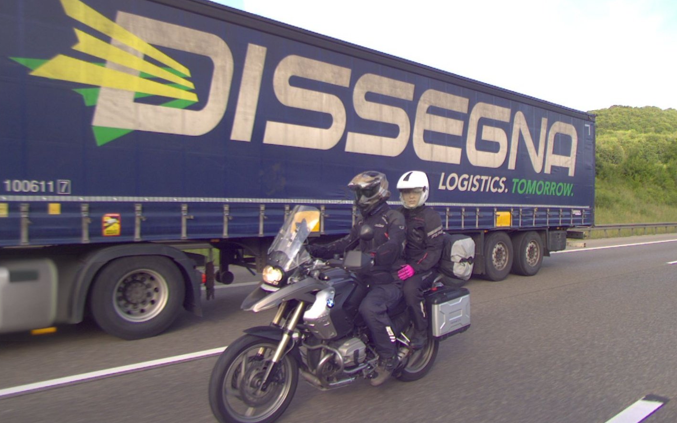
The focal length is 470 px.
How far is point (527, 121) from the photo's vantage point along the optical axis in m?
10.3

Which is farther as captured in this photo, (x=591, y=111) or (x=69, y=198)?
(x=591, y=111)

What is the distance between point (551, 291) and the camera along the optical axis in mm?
8514

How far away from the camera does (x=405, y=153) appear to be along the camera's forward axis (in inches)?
318

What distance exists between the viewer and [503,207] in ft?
32.0

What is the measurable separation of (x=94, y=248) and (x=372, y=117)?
4453 millimetres

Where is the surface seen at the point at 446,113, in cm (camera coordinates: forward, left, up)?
(868, -202, 176)

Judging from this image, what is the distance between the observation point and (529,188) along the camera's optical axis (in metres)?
10.4

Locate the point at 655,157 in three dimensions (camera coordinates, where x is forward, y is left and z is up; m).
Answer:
(61.83, -43.28, 7.12)

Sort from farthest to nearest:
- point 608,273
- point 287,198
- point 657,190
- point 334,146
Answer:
point 657,190 > point 608,273 > point 334,146 > point 287,198

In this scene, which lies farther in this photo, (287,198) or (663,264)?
(663,264)

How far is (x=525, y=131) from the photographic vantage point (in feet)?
33.6

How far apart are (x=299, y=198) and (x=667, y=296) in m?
6.65

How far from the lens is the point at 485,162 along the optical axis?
370 inches

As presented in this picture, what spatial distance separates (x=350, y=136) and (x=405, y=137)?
1.24m

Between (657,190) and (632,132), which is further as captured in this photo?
(657,190)

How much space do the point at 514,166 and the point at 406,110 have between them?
132 inches

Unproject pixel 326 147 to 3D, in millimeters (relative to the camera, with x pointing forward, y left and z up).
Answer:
(7071, 173, 916)

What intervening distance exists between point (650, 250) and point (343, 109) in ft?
52.0

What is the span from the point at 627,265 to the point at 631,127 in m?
4.09

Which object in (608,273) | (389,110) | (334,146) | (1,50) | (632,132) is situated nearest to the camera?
(1,50)

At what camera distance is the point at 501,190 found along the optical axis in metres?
9.78

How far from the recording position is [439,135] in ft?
28.1
